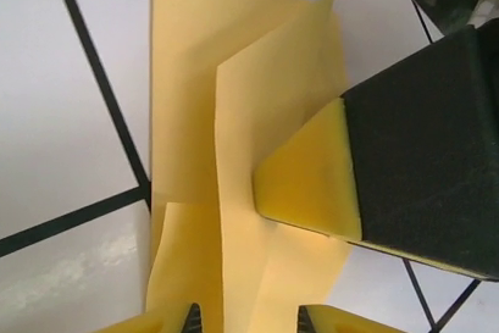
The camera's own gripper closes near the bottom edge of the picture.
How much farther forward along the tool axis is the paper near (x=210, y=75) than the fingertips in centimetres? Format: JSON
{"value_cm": 9.2}
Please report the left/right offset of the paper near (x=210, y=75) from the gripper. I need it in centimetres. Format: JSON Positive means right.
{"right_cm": -1.3}
